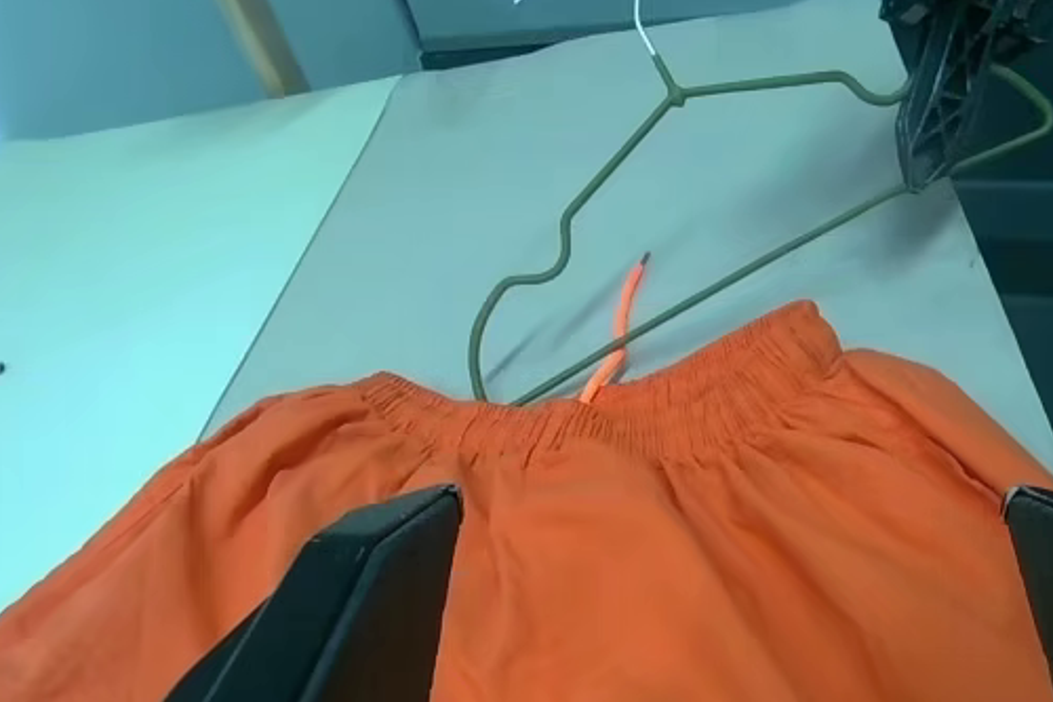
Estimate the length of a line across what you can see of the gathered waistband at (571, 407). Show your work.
Real size ≈ 16.5 cm
Opposite edges: (416, 434), (837, 362)
Apparent size = sqrt((837 - 416)^2 + (434 - 362)^2) = 427 px
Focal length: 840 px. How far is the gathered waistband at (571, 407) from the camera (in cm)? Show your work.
Depth = focal length * real size / apparent size = 840 * 16.5 / 427 = 32.5 cm
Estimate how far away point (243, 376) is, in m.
0.440
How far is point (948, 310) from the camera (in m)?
0.362
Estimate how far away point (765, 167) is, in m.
0.472
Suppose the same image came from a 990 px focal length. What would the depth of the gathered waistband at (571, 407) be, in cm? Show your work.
Depth = focal length * real size / apparent size = 990 * 16.5 / 427 = 38.3 cm
